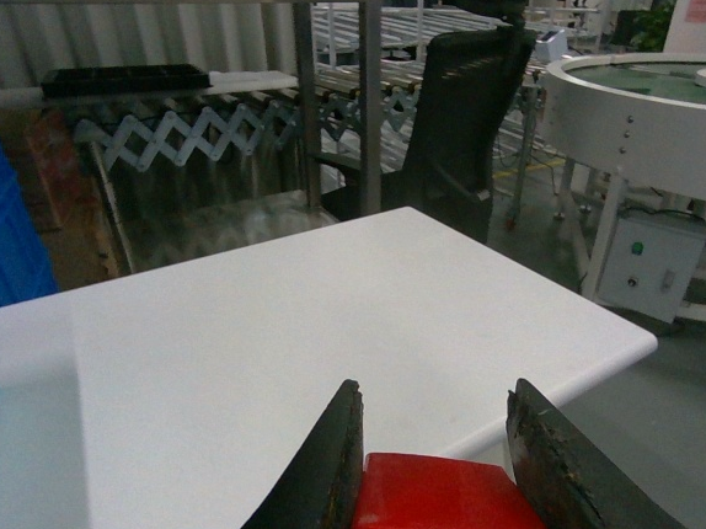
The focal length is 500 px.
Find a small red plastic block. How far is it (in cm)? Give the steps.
Position in the image: (437, 519)
Edges: (354, 517), (538, 517)
Size in pixels = 538 − 354 = 184 px
Real size ≈ 3.0 cm
Distance from the camera = focal length × real size ÷ size in pixels = 500 × 3.0 ÷ 184 = 8.2 cm
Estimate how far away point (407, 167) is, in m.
1.421
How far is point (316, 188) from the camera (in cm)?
161.8
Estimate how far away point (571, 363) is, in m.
0.538
